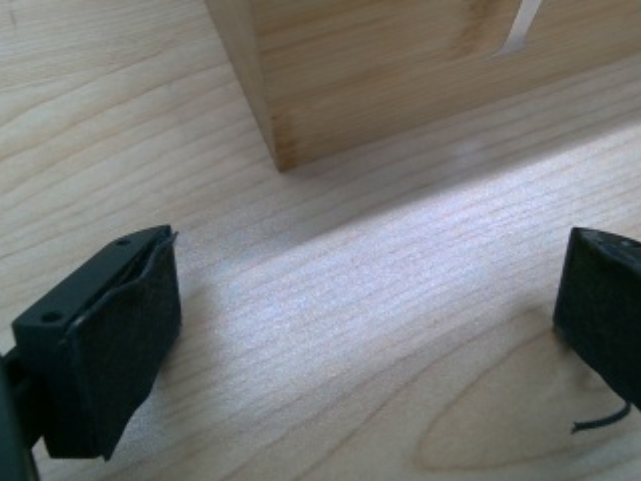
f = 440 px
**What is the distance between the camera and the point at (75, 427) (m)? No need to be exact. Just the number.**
0.06

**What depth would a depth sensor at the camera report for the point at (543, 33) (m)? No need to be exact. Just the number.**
0.11

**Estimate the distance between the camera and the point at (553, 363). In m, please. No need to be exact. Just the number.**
0.09

